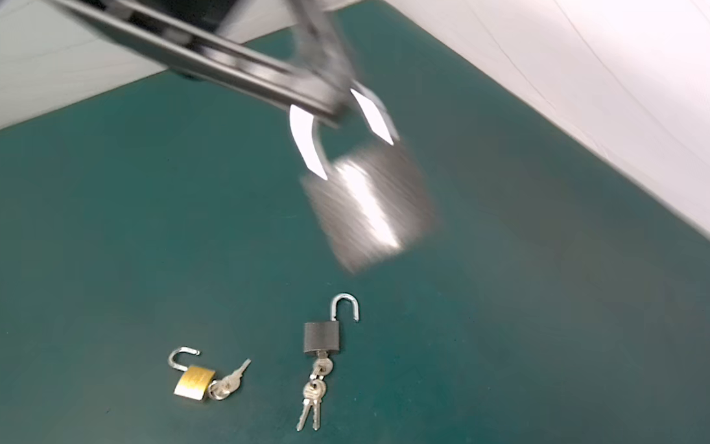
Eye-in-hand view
viewer distance to the grey padlock at (373, 210):
122 mm
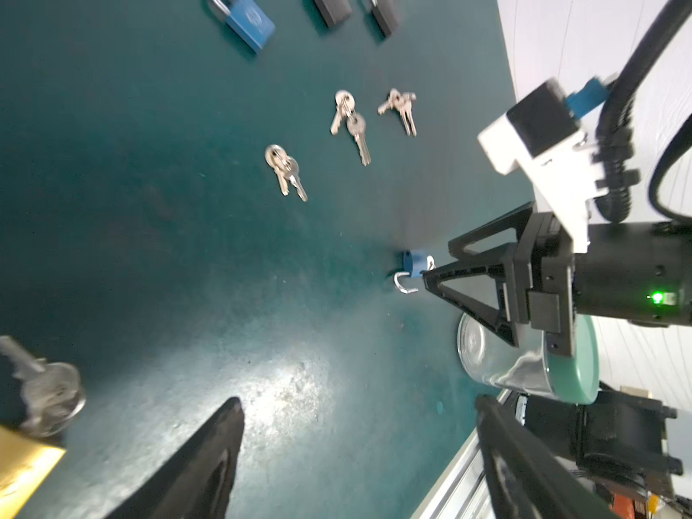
viewer distance to point (78, 468):
131 mm
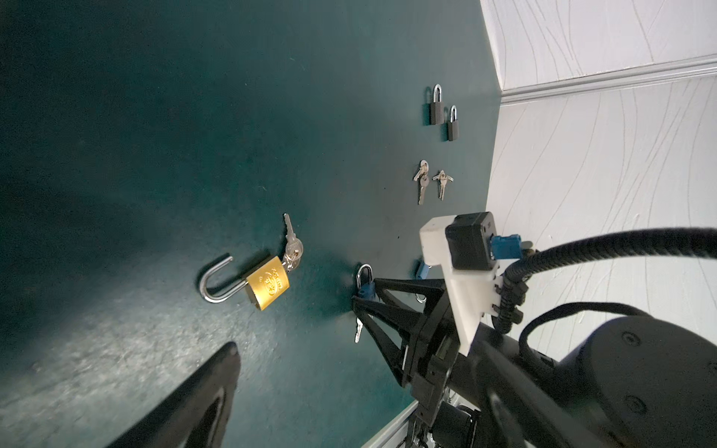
viewer distance to the brass padlock at (267, 282):
163 mm
